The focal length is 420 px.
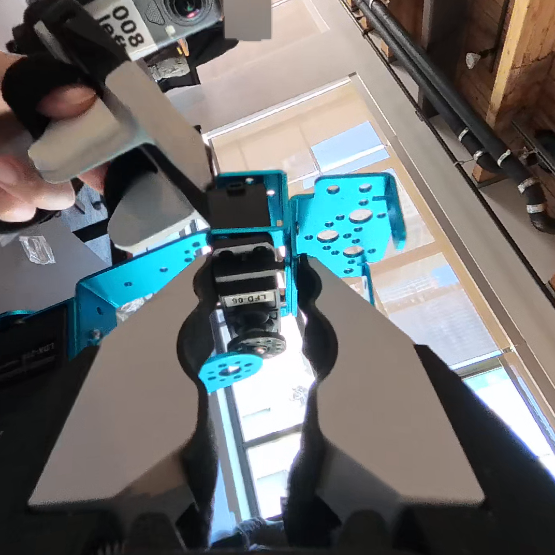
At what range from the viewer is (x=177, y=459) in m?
0.067

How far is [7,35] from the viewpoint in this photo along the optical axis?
1.269 m

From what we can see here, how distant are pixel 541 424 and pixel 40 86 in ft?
12.292

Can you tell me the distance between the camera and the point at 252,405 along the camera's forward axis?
3821 millimetres

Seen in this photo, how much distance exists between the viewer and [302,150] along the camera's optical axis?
4968mm

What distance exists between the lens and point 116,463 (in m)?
0.066

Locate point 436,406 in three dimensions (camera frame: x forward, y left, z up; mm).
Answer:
(78, -30, -24)

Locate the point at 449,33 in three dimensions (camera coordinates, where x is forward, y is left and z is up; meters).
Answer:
(3.813, -1.502, 2.134)

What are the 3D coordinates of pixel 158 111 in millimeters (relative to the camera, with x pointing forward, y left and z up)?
(162, 46, 64)

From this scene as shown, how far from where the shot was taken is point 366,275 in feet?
0.519

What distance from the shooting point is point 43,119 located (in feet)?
0.561

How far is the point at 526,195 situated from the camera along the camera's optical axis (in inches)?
116.03

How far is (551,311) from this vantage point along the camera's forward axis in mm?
3256

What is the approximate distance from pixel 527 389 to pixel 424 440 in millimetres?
3740
